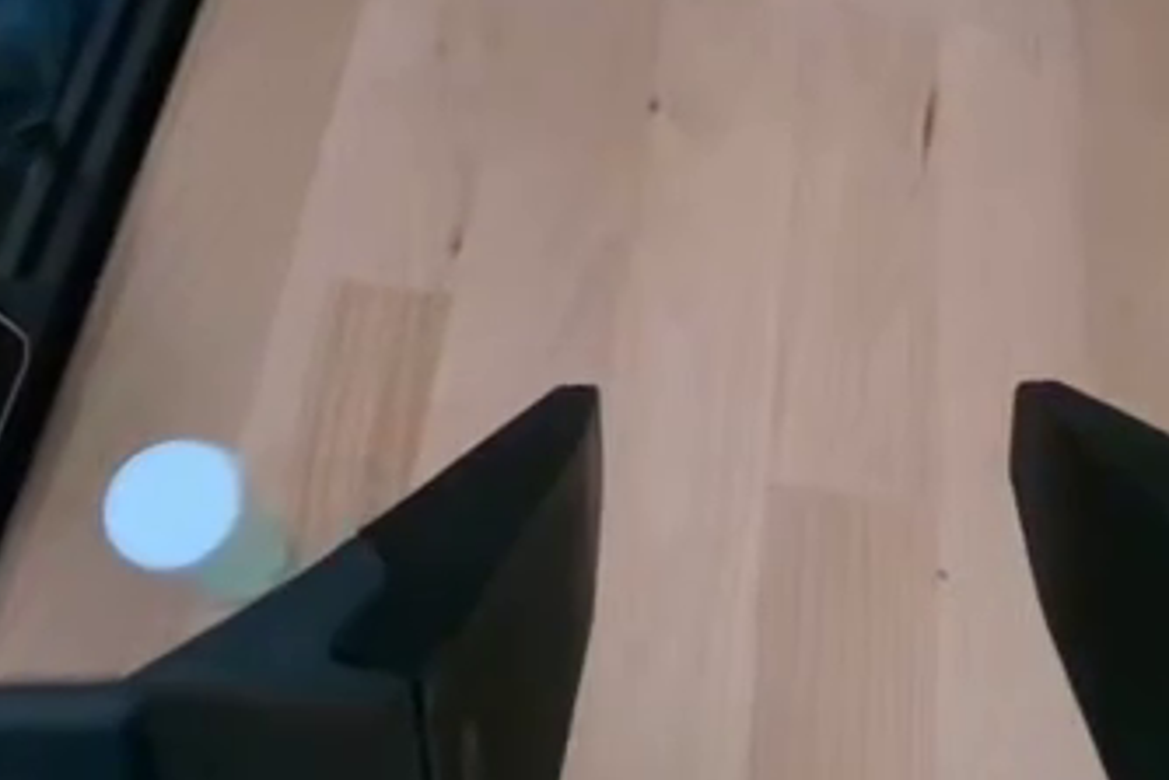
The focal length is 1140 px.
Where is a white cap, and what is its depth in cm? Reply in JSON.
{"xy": [173, 508], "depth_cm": 23.3}
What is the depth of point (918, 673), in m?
0.294
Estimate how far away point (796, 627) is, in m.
0.296
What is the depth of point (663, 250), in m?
0.339
